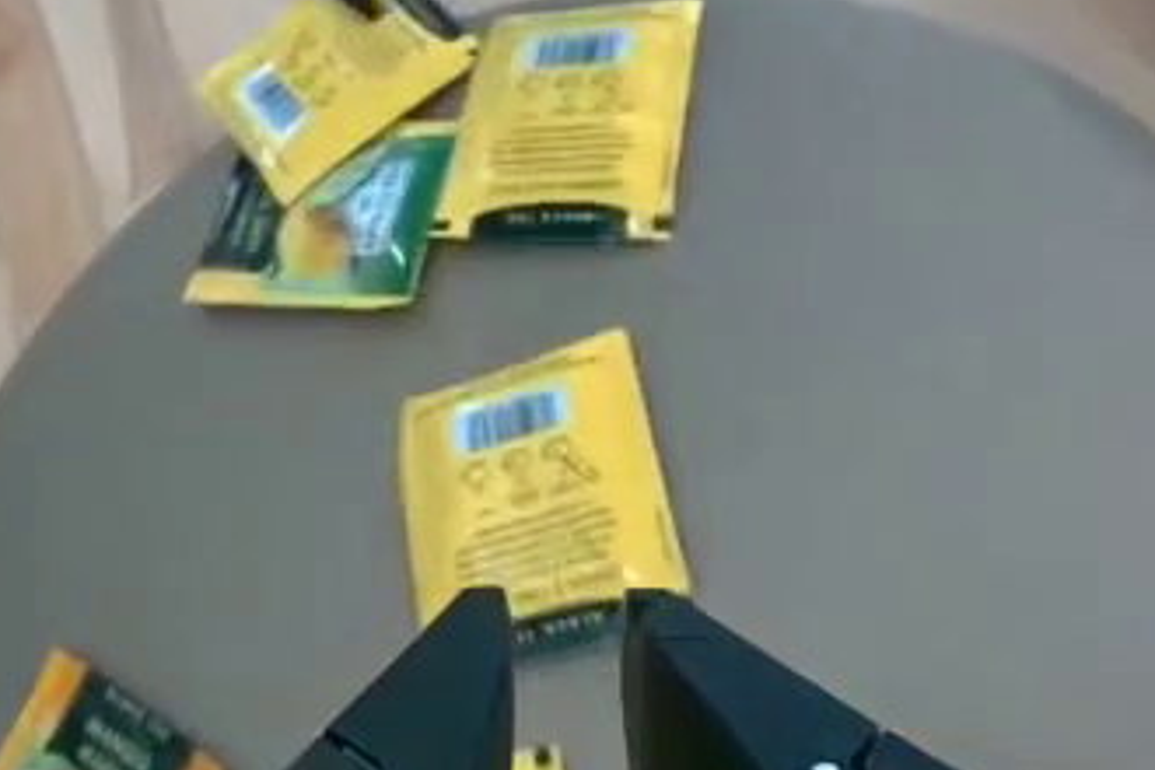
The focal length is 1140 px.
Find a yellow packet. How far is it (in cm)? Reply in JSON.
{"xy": [547, 488], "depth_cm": 27.3}
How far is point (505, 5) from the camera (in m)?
0.340
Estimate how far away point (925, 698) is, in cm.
23.1
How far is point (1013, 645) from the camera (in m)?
0.229
